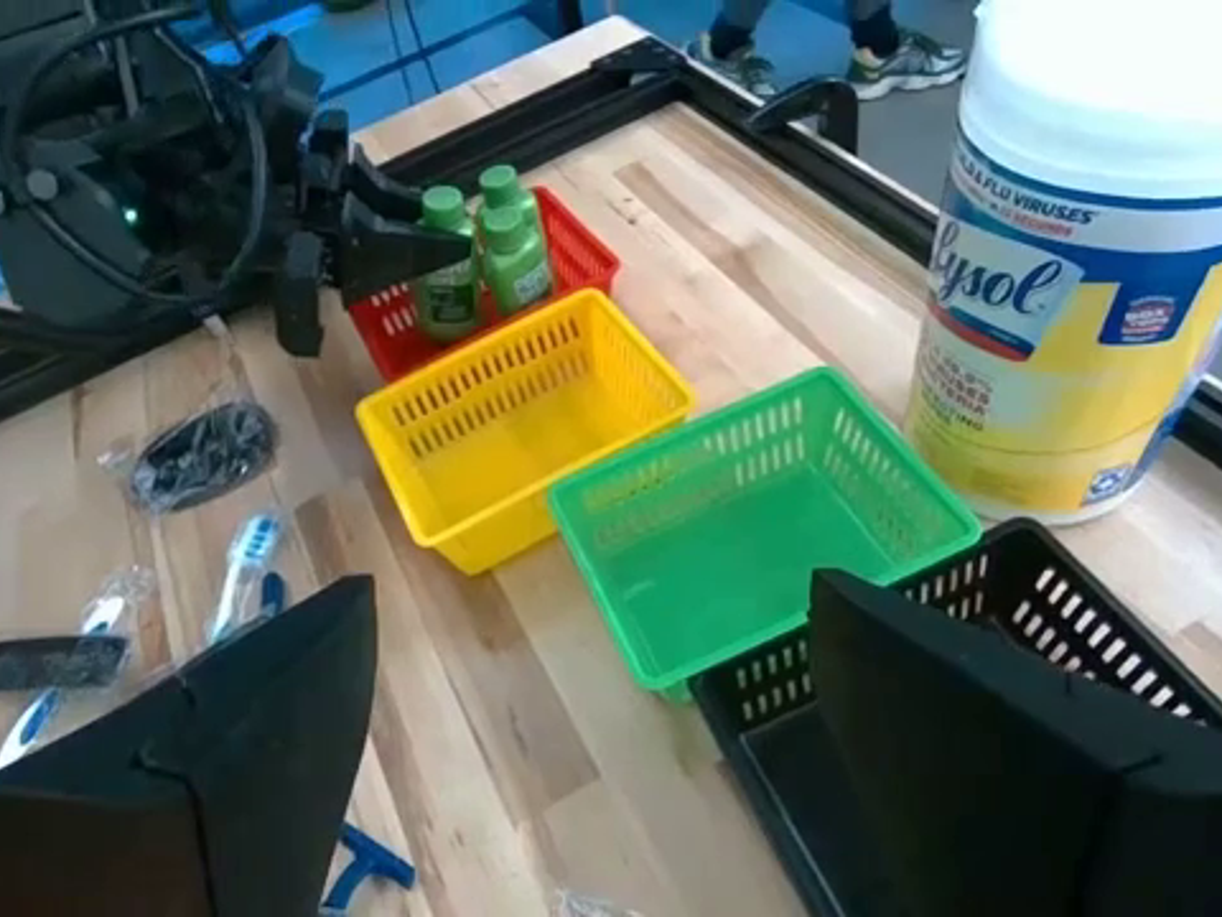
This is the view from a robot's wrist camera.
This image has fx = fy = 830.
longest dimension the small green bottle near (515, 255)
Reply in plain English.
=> Around 59 mm long.
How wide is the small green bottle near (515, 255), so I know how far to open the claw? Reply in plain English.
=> Around 35 mm across.
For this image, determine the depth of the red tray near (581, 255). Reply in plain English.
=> Approximately 521 mm.
